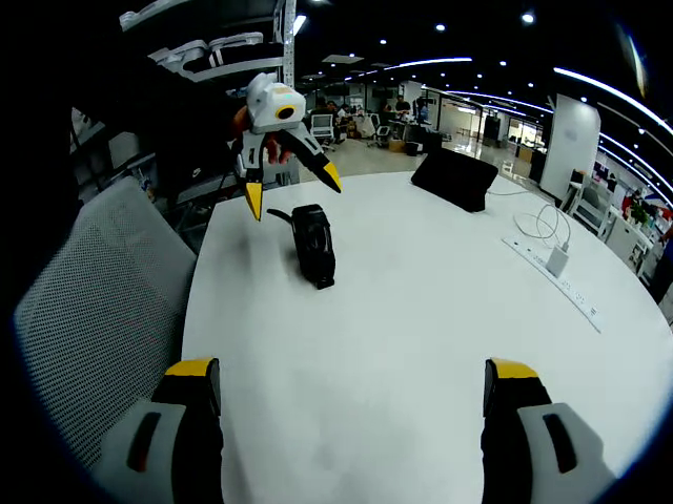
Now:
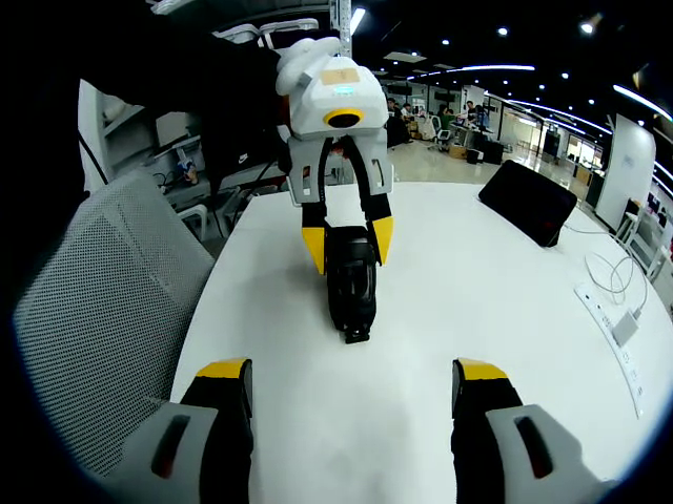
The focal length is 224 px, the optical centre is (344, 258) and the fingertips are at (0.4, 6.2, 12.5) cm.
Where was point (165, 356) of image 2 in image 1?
[161, 351]
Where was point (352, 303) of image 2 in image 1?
[318, 256]
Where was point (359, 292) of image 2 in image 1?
[321, 246]
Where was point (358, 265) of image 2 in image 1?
[317, 225]
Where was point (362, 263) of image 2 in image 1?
[320, 224]
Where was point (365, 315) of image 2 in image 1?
[330, 267]
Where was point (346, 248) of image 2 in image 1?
[307, 216]
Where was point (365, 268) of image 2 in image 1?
[322, 228]
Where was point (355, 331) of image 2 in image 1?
[323, 278]
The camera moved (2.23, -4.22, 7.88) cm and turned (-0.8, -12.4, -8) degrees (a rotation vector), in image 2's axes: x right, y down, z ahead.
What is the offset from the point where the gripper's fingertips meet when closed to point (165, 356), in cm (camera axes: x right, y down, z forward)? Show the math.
Same point in image 1: (161, 351)
Lens distortion: too large to triangulate
Depth ~ 18.7 cm
Right of the camera ~ -21.9 cm
Down from the camera ~ 12.0 cm
From the fingertips = (right, down, depth) - fingertips = (-21.9, 12.0, 18.7) - (0.4, 6.2, 12.5) = (-22.3, 5.8, 6.2) cm
Between the fingers? no
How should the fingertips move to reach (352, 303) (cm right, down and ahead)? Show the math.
Same point in image 1: (318, 256)
Lens distortion: small
Without the rotation = (318, 256) rotated by (0.8, 12.4, 8) degrees = (367, 253)
Parallax in y = 253 - 303 = -50 px
Pixels from centre = 253 - 258 = -5 px
Depth = (focal length * move down - pixels from centre * move ahead) / parallax = (224 * (-4.22) - (-5) * 7.88) / (-50) = (-945.28 - (-39.4)) / (-50) = -905.88 / (-50) = 18.1 cm
Right of the camera = (x - centre x) * depth / focal length = (352 - 344) * 18.1 / 224 = 0.6 cm
Down from the camera = (y - centre y) * depth / focal length = (303 - 258) * 18.1 / 224 = 3.6 cm
From the fingertips = (right, down, depth) - fingertips = (0.6, 3.6, 18.1) - (0.4, 6.2, 12.5) = (0.2, -2.6, 5.6) cm
Between the fingers? no
